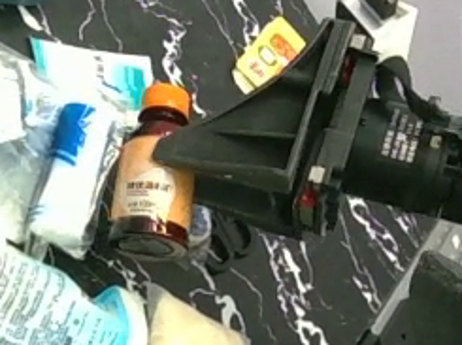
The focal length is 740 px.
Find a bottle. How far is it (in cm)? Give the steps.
Location: (151, 200)
Opposite edges: (147, 259), (162, 84)
Size in the image = sqrt((162 - 147)**2 + (259 - 84)**2) = 176 px
Real size ~ 10.2 cm
Distance from the camera = focal length * real size / size in the image = 740 * 10.2 / 176 = 42.9 cm
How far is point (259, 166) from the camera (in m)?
0.376
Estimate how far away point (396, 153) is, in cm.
38.4
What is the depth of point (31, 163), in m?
0.411
